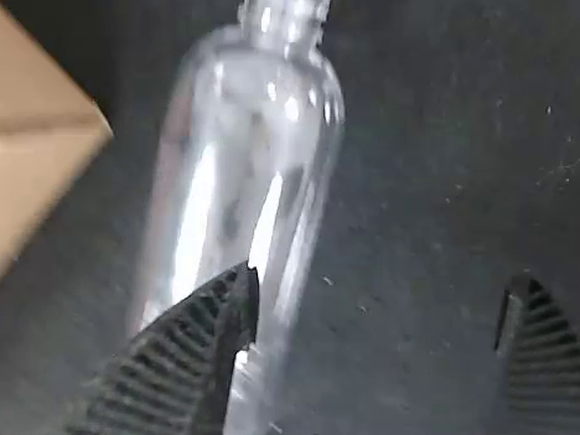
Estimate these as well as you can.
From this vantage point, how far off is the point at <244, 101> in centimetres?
That's 16 centimeters.
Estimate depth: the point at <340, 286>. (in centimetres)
Roughly 17 centimeters.
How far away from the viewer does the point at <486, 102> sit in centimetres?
Somewhere near 15 centimeters.
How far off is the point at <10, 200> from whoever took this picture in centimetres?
Maybe 15 centimeters.
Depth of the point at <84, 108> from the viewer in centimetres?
About 16 centimeters.
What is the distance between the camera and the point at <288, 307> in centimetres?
The depth is 17 centimeters.
